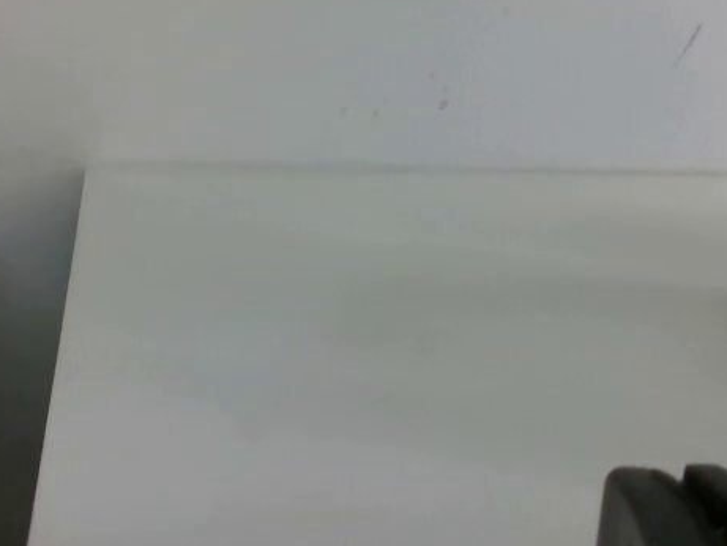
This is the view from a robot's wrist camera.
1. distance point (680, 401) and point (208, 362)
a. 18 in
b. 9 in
b. 9 in
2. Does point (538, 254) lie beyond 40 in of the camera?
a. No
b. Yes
a. No
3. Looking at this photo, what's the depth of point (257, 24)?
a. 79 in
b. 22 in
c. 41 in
b. 22 in
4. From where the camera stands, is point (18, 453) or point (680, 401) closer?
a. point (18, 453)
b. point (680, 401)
b. point (680, 401)
